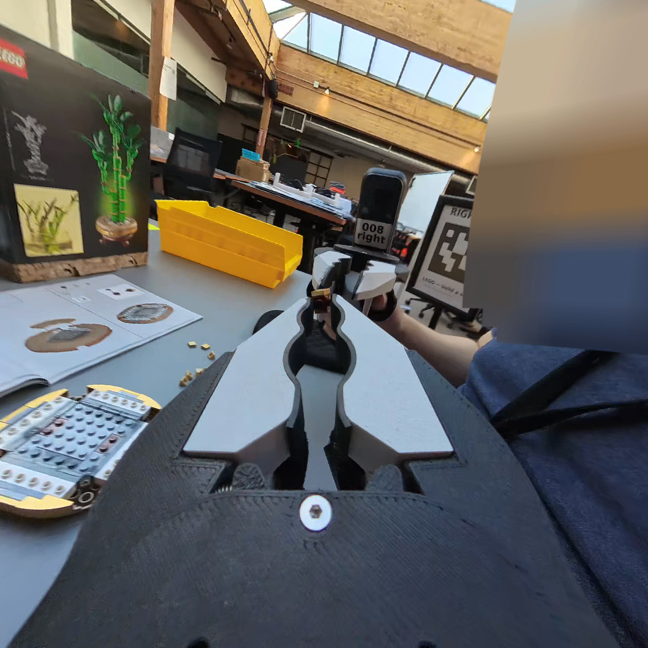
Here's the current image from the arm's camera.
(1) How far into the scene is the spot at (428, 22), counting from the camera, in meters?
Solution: ~3.311 meters
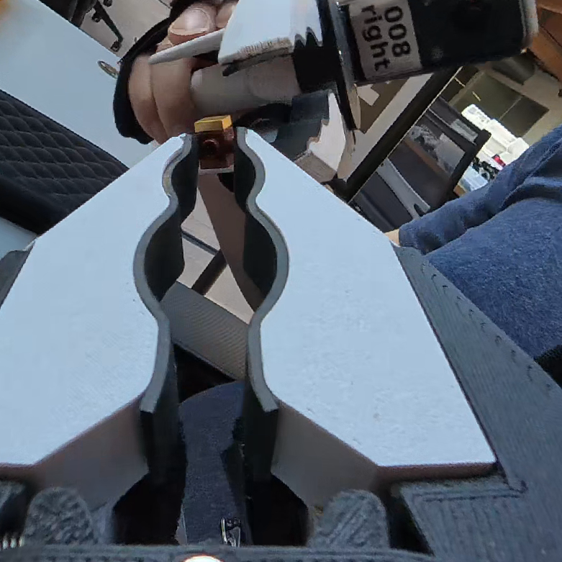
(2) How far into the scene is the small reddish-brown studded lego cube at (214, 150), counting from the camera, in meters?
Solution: ~0.138 meters
